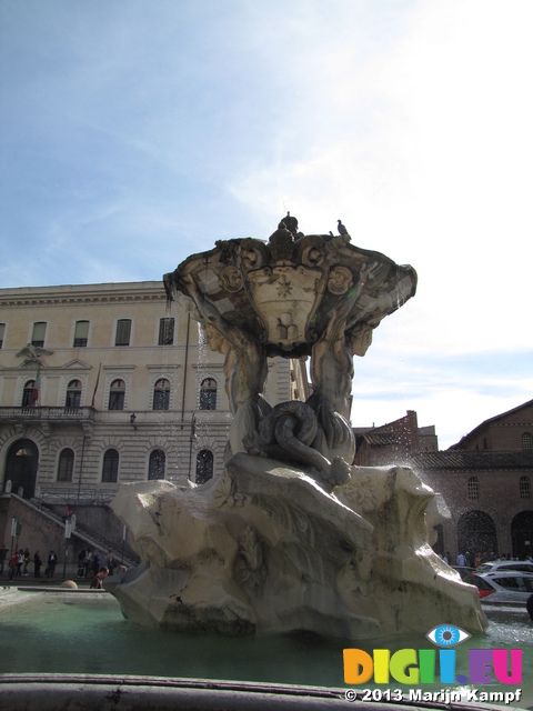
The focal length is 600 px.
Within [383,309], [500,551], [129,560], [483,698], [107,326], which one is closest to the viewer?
[483,698]

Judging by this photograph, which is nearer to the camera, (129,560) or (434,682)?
(434,682)

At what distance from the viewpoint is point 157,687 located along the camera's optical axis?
234cm

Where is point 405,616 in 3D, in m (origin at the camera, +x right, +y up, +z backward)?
(1.13, -2.12, -4.84)

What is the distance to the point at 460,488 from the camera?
1281 inches

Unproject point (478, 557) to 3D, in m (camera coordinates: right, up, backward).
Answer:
(7.95, -7.58, -22.41)

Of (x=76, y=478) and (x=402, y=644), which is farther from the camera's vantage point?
(x=76, y=478)

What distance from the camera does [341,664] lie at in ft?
12.1

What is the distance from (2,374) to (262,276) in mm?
36912

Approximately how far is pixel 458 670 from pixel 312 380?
3.38m

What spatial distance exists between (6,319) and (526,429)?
37122mm

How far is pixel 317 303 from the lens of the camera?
20.7 feet

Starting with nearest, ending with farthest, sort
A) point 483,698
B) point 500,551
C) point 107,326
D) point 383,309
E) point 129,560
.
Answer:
point 483,698
point 383,309
point 129,560
point 500,551
point 107,326

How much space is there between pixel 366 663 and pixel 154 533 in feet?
6.92

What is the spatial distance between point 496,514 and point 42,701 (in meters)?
33.6

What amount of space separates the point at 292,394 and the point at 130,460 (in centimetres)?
1016

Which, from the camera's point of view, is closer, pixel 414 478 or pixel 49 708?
pixel 49 708

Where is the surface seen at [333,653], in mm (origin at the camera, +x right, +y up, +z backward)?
(460, -2040, -4078)

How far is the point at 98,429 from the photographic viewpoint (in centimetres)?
3559

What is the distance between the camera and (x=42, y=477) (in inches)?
1374

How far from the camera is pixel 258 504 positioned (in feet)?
15.6

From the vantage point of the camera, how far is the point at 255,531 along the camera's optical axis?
16.4 ft

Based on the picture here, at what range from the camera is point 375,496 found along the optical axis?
16.7ft
